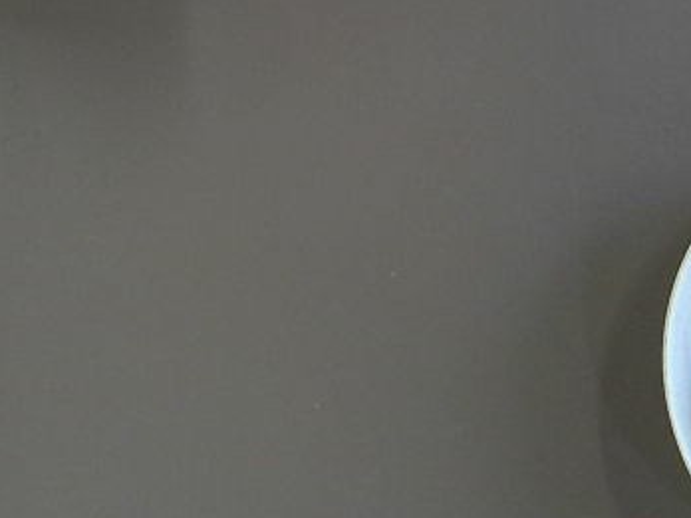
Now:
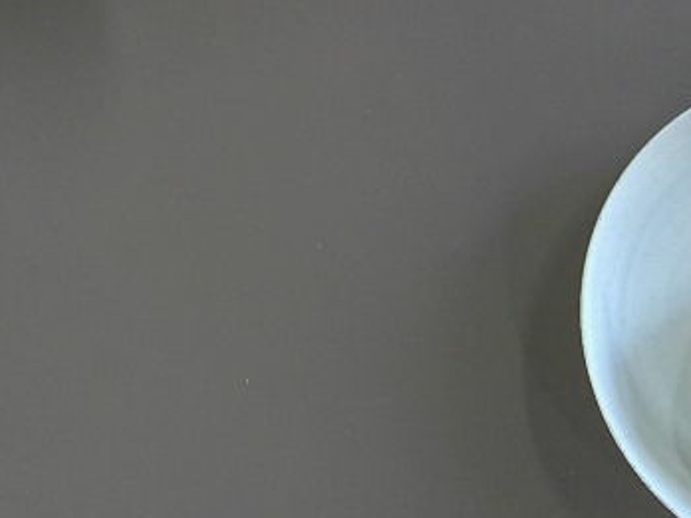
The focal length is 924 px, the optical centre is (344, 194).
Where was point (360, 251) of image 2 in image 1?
[436, 281]
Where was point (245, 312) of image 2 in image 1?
[319, 339]
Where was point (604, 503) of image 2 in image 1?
out of view
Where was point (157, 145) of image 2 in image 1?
[234, 169]
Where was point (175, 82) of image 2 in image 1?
[253, 105]
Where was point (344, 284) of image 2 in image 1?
[420, 314]
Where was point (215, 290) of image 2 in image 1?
[290, 317]
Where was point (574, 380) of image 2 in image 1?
[652, 418]
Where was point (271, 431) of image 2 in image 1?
[343, 460]
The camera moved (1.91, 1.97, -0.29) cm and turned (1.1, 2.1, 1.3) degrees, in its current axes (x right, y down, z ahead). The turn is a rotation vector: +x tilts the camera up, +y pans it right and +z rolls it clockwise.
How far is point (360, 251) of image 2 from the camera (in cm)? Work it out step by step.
Match in image 1: (436, 281)
Lens distortion: small
Corrected for the turn = (436, 281) rotated by (-1.1, -2.1, -1.3) degrees = (404, 297)
Parallax in y = 297 - 251 = 46 px
Pixels from centre = 297 - 194 = 103 px
Depth = (focal length * move down - pixels from centre * move ahead) / parallax = (924 * 1.97 - 103 * (-0.29)) / 46 = (1820.28 - (-29.87)) / 46 = 1850.15 / 46 = 40.2 cm
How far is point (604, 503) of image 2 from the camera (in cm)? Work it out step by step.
Match in image 1: out of view, so can't triangulate
Depth ~ 38.0 cm
